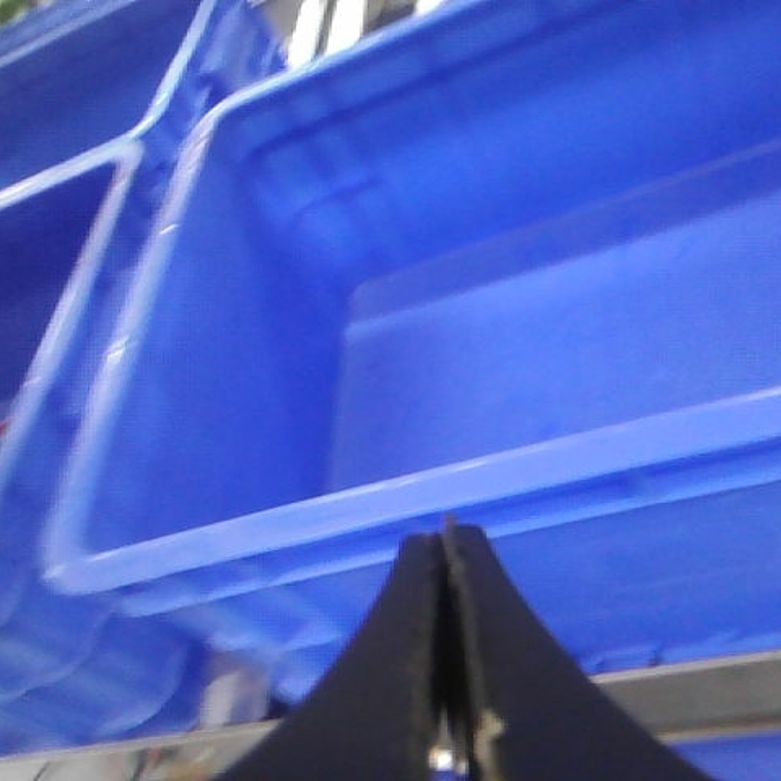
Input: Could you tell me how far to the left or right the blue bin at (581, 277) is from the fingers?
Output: That's 89 millimetres to the right.
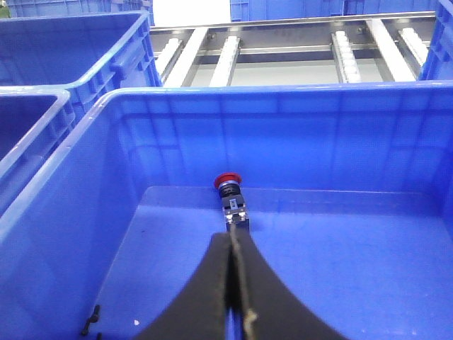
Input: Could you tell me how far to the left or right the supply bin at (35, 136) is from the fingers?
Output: That's 206 millimetres to the left.
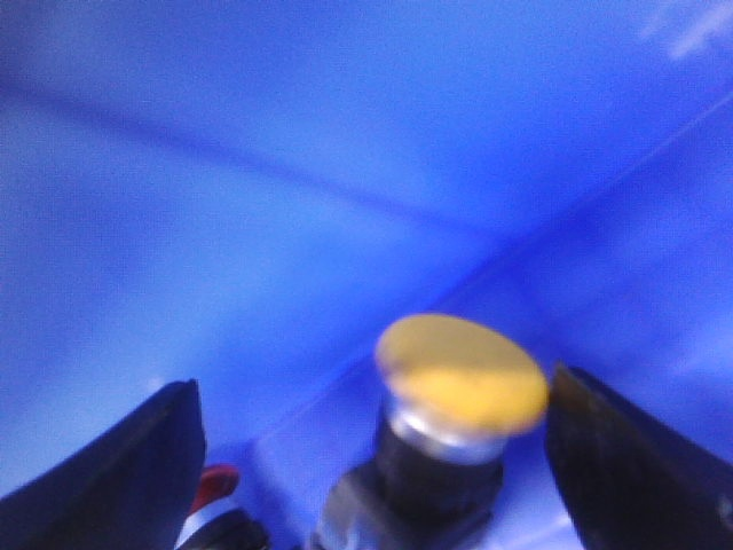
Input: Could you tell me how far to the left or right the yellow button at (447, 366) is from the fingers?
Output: That's 16 millimetres to the right.
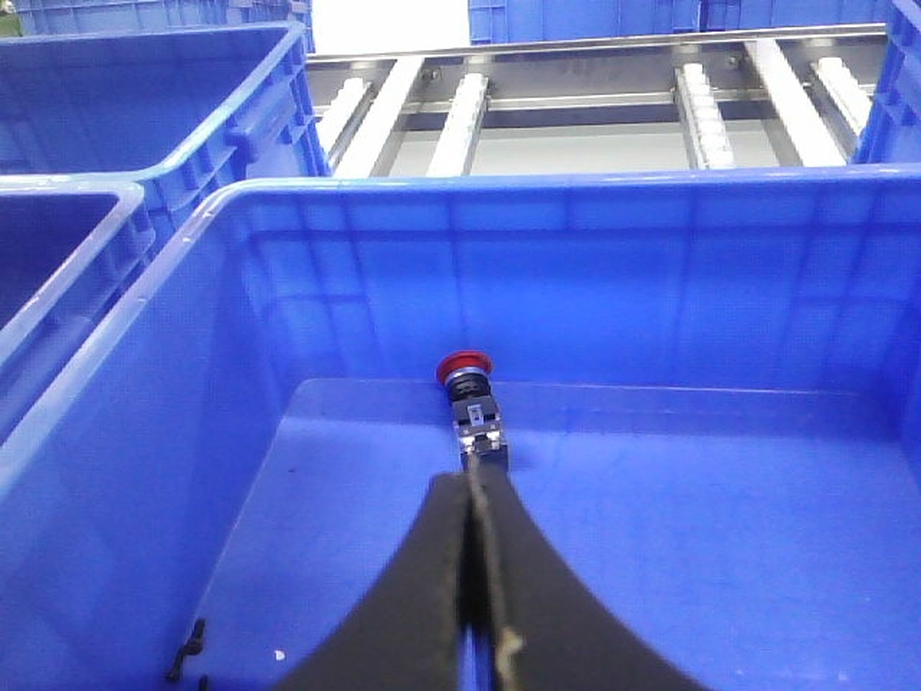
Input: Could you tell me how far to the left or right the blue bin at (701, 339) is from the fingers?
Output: That's 152 millimetres to the right.
